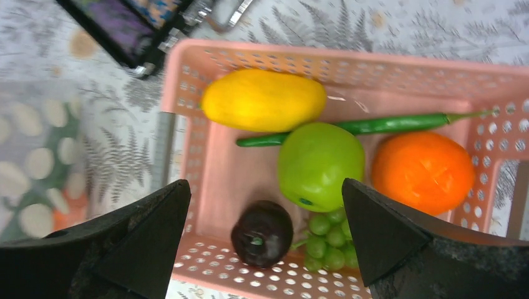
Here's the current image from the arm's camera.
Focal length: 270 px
1. Trimming the image upward from its lower edge, which of the green apple or the yellow fruit located at (x=257, y=99) is the last to be trimmed off?
The yellow fruit.
2. If this photo were printed across a two-page spread, which page would the pink slotted plastic basket located at (x=384, y=85) be on, left or right?
Right.
3. Starting at the middle of the photo, does the path to the pink slotted plastic basket located at (x=384, y=85) head towards or away from the right border?
Towards.
4. With y measured upward from the image's bottom edge, which of the yellow fruit located at (x=257, y=99) or the green apple comes first when sorting by y ascending?
The green apple.
